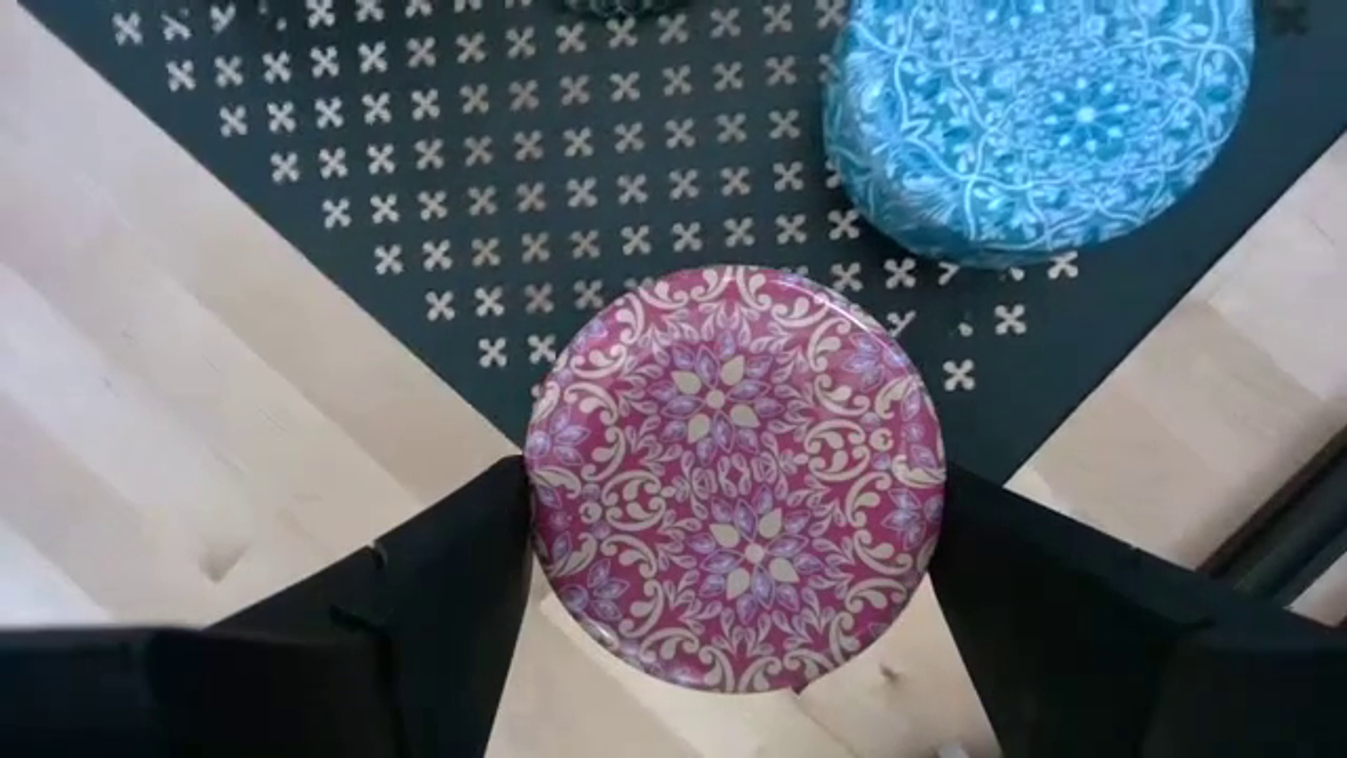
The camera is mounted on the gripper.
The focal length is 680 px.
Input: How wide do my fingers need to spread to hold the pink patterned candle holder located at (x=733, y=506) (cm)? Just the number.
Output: 6.0
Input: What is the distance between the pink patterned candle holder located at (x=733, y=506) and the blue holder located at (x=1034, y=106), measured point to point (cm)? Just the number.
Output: 7.8
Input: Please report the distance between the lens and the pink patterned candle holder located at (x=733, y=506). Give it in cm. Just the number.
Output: 9.8
